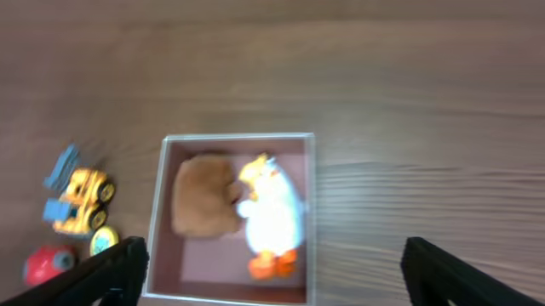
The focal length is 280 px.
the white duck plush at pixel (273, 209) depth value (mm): 330
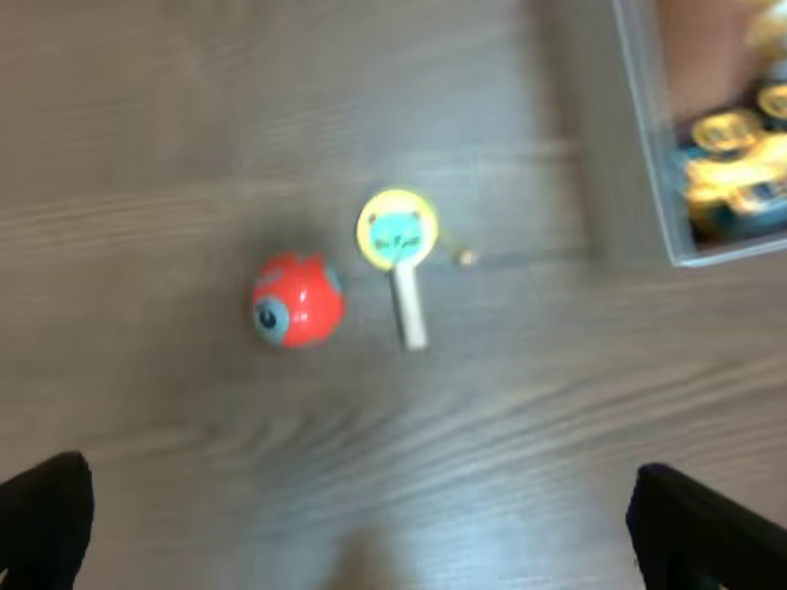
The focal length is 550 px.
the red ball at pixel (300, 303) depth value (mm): 316
